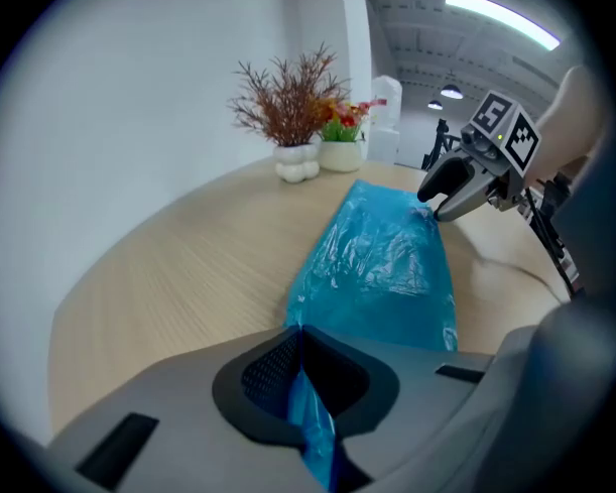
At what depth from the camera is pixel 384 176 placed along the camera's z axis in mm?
362

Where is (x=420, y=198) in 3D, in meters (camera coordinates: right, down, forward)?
(0.190, -0.082, 0.220)

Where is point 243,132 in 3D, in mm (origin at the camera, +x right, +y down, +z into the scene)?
(-240, -431, 472)

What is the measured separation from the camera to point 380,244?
0.551ft

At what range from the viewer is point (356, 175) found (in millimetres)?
367

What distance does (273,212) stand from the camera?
251 mm

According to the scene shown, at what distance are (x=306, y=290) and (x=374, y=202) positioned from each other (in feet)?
0.630

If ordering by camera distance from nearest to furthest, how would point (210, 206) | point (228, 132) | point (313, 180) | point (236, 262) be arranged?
point (236, 262) → point (210, 206) → point (313, 180) → point (228, 132)

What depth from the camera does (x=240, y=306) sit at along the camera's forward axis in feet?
0.430

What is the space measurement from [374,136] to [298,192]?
132.9 centimetres

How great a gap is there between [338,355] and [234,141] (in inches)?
25.83

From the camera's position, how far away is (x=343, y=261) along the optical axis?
156 millimetres

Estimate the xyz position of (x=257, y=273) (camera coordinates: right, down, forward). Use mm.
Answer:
(-55, 30, 159)

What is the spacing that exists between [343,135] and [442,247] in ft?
1.074

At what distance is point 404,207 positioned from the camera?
0.229 metres

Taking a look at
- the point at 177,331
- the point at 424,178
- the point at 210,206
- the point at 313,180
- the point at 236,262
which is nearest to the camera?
the point at 177,331

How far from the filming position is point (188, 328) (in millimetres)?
112

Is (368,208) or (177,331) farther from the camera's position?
(368,208)

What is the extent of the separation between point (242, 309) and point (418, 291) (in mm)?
174

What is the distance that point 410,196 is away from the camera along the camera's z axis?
25.6 centimetres

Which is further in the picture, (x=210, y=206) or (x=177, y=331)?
(x=210, y=206)

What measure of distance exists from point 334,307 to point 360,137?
43.0 centimetres

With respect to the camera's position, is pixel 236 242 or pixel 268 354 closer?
pixel 268 354
